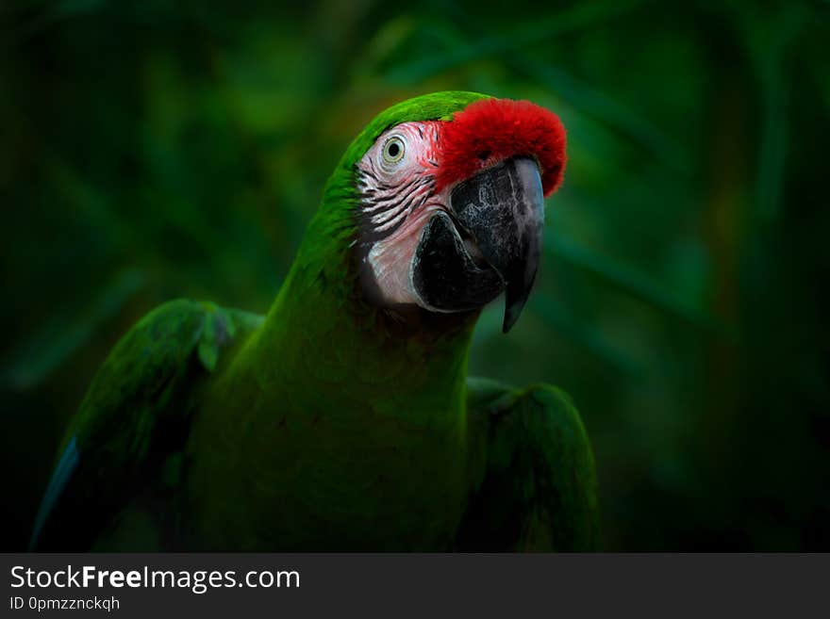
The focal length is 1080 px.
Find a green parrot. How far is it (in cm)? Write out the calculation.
Pixel: (347, 374)
Edge pixels: (36, 548), (564, 162)
Apparent size = sqrt((564 - 36)**2 + (548 - 162)**2) = 654 px
Real size ~ 23.0 cm
Depth = focal length * real size / apparent size = 1080 * 23.0 / 654 = 38.0 cm
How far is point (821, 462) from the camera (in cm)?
49.7
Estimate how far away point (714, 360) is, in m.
0.53
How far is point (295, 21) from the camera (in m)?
0.50
